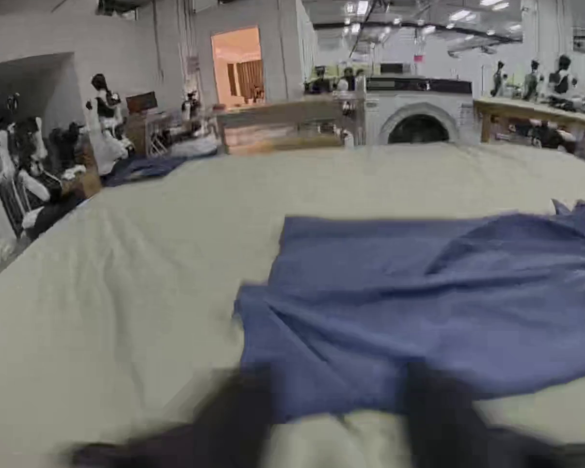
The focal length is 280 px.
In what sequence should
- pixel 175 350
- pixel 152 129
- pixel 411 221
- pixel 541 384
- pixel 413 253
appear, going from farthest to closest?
1. pixel 152 129
2. pixel 411 221
3. pixel 413 253
4. pixel 175 350
5. pixel 541 384

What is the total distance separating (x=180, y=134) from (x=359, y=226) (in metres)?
3.783

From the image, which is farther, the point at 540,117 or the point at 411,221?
the point at 540,117

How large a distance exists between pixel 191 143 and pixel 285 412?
389.0cm

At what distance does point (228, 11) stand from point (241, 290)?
271.26 inches

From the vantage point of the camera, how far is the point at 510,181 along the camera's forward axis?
0.526 m

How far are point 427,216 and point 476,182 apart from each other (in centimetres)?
24.2

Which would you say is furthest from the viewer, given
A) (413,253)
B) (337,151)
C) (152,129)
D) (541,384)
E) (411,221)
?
(152,129)

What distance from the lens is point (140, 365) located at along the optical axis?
9.72 inches

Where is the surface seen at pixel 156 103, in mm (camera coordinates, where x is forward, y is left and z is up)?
(4820, 2811, 2597)

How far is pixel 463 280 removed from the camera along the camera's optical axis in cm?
26.2

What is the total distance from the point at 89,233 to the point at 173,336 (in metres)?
0.471

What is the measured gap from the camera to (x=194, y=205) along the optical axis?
1.978ft

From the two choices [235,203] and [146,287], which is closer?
[146,287]

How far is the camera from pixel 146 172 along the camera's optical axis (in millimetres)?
889

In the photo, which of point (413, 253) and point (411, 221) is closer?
point (413, 253)

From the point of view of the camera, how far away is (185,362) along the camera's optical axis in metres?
0.249

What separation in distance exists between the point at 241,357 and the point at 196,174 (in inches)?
28.64

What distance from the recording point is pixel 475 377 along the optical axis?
173 millimetres

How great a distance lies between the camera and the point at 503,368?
6.71 inches

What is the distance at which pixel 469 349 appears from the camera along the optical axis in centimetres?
19.7

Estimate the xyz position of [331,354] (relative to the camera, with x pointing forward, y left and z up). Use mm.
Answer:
(230, -32, -108)

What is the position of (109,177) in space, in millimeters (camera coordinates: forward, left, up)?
(3036, 2357, 718)
